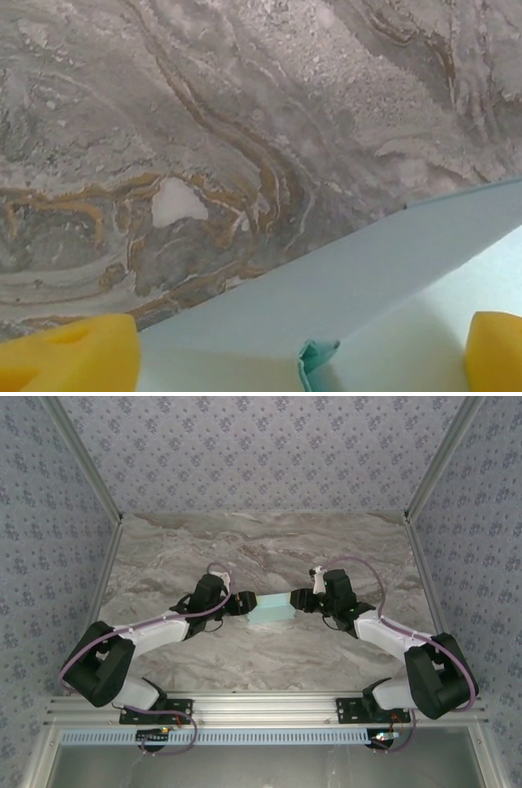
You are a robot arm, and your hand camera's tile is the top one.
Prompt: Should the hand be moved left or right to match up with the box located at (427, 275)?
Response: right

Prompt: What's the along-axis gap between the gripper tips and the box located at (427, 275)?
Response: 0.017 metres

